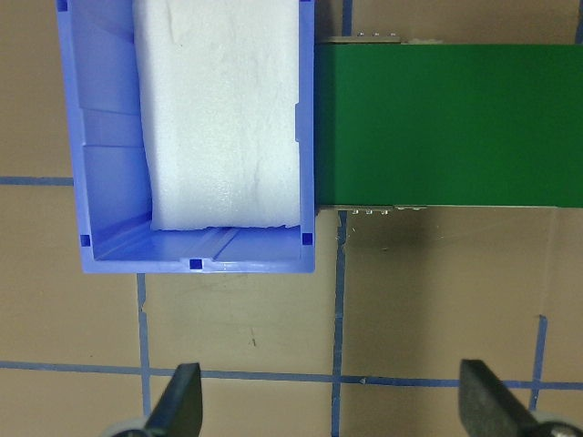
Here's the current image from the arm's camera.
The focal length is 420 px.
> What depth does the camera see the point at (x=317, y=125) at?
397 millimetres
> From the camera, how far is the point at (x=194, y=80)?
434 millimetres
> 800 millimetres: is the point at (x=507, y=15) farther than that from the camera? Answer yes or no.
No
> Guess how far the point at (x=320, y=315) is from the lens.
509 millimetres
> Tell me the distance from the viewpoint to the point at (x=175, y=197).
455 millimetres
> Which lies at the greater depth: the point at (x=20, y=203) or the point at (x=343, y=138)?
The point at (x=20, y=203)
